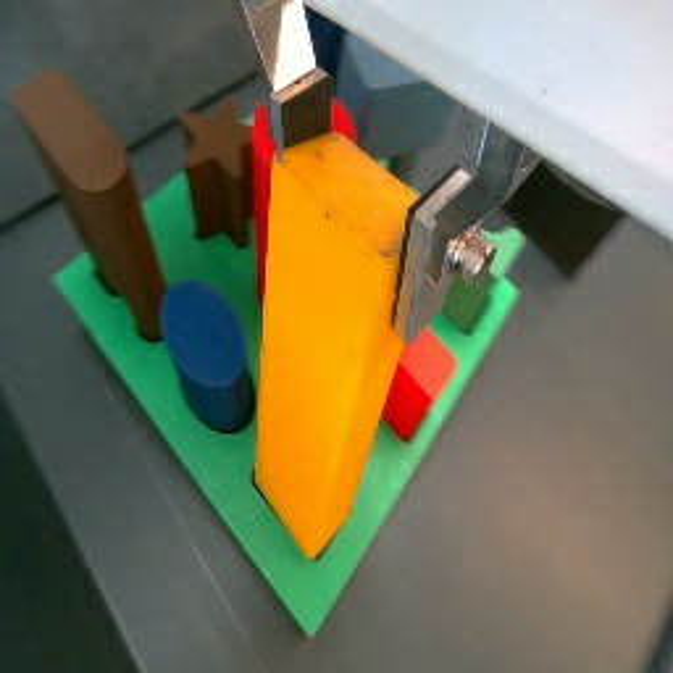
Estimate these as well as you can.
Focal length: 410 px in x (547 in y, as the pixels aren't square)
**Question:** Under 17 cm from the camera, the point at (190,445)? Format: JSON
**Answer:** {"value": false}

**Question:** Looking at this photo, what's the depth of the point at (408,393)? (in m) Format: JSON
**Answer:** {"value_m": 0.231}

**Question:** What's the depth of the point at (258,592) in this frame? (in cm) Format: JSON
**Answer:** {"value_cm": 26.1}

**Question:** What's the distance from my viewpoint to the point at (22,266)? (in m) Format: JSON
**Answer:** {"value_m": 0.320}

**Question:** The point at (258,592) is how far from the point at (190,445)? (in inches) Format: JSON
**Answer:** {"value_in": 3.3}

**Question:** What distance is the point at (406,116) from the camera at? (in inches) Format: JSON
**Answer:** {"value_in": 9.8}

